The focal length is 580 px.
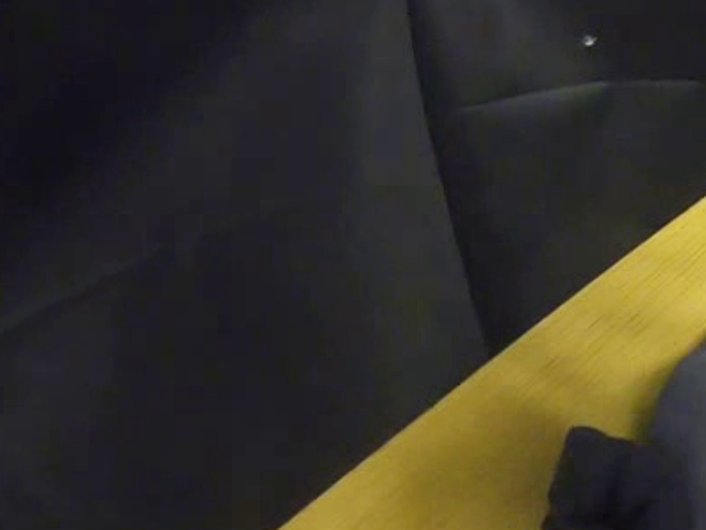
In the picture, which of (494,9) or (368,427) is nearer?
(494,9)

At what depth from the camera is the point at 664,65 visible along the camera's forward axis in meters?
0.480

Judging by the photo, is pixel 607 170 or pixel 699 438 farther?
pixel 607 170

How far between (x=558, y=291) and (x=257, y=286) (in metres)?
0.338

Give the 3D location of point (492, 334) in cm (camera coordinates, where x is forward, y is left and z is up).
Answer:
(63.6, -16.0, -9.0)

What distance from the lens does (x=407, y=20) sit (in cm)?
48.9

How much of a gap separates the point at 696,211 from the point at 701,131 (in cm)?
34.7

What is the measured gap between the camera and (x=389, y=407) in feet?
2.048

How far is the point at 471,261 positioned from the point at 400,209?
0.347 ft

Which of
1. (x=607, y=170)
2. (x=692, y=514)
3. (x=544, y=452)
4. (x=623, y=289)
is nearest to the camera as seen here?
(x=692, y=514)

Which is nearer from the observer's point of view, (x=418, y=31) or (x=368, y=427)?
(x=418, y=31)

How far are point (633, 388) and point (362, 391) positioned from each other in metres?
0.461

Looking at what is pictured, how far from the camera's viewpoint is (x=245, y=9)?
446 millimetres

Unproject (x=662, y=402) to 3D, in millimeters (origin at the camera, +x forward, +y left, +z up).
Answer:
(151, -93, -49)

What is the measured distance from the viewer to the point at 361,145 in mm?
524

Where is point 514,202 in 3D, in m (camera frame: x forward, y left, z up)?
(0.575, -0.164, 0.074)

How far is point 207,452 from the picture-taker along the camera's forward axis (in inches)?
22.27

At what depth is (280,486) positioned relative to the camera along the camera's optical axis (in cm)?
60.1

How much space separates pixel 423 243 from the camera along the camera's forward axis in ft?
1.889

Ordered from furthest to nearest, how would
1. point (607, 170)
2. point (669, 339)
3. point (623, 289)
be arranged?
point (607, 170), point (623, 289), point (669, 339)

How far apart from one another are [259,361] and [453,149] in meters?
0.296

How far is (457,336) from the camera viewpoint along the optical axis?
62.3cm

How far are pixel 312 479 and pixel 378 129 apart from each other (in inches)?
16.39
